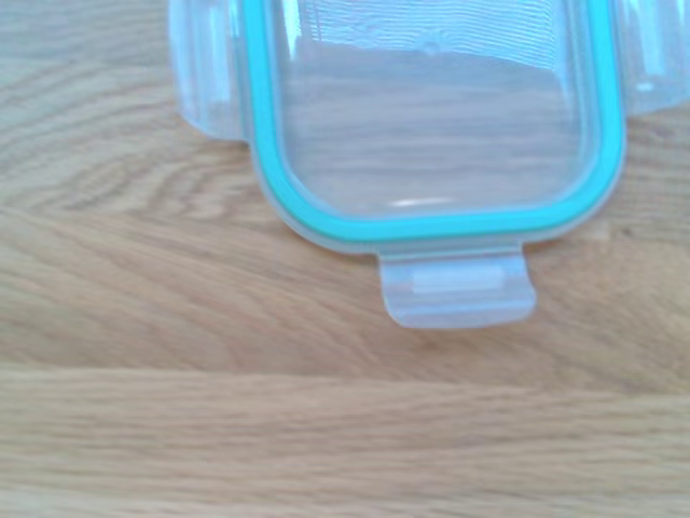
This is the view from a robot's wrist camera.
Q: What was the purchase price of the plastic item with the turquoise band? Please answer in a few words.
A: Cannot be determined from the photo.
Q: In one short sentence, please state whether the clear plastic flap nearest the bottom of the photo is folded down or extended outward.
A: The flap is extended outward.
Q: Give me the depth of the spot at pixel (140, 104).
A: The depth is 225 mm.
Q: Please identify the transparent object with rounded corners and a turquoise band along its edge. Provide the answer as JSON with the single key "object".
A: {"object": "food container lid"}
